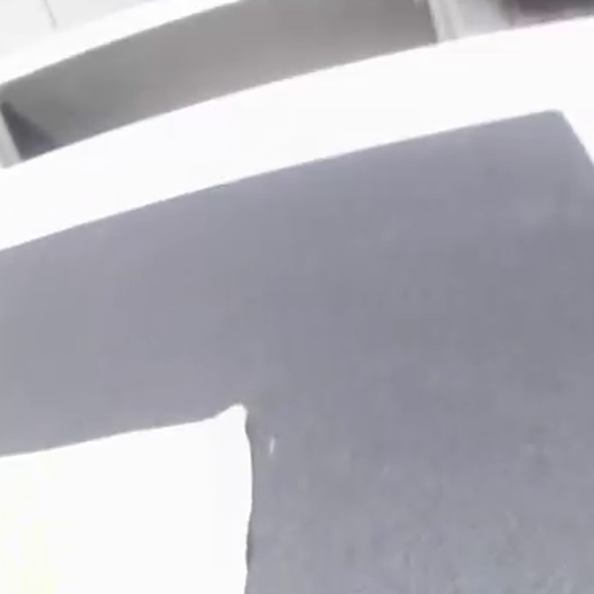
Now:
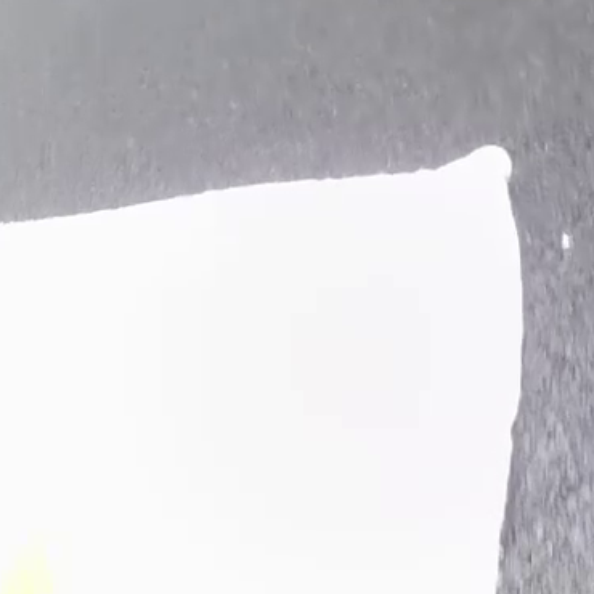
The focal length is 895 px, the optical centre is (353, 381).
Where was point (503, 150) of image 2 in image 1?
[243, 406]
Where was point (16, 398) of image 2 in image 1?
[18, 544]
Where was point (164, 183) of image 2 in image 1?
[77, 435]
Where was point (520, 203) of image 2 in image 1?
[253, 433]
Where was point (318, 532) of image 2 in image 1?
[172, 575]
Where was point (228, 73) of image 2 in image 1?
[102, 371]
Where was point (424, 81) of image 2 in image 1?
[206, 372]
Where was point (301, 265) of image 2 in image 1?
[152, 470]
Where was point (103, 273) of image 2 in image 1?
[53, 482]
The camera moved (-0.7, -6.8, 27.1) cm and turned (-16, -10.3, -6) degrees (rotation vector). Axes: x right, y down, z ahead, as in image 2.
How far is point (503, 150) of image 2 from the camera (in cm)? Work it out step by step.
Same point in image 1: (243, 406)
Lens distortion: too large to triangulate
Estimated depth ≈ 25.4 cm
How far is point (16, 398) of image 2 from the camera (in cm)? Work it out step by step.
Same point in image 1: (18, 544)
Lens distortion: too large to triangulate
Estimated depth ≈ 25.8 cm
